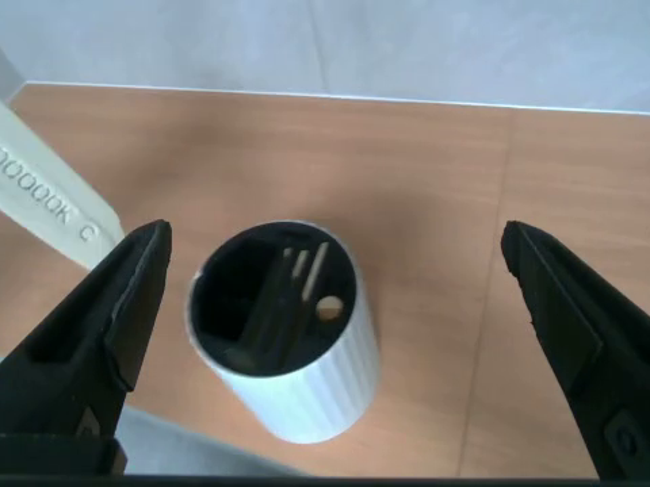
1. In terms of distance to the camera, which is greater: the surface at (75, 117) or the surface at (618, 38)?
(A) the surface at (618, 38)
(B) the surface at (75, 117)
(B)
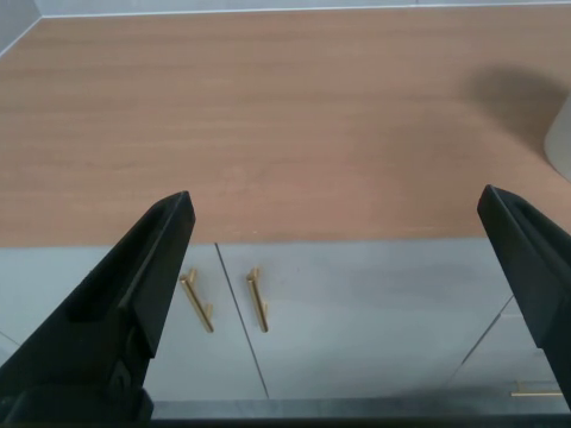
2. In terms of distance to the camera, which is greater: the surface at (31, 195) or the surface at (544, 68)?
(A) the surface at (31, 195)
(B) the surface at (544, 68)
(B)
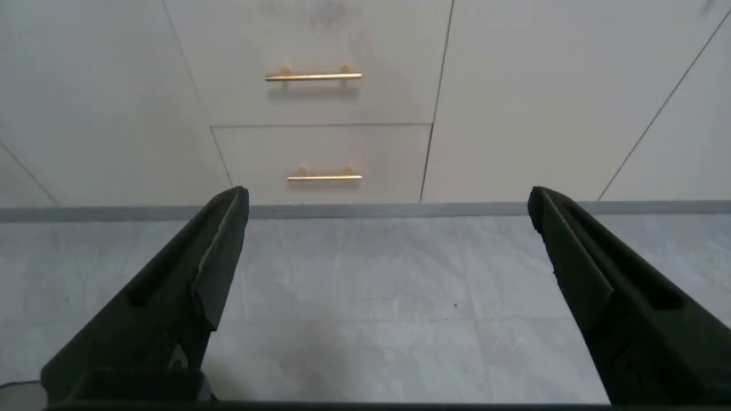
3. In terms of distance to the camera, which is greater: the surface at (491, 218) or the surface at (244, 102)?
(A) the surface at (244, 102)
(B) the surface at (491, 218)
(B)
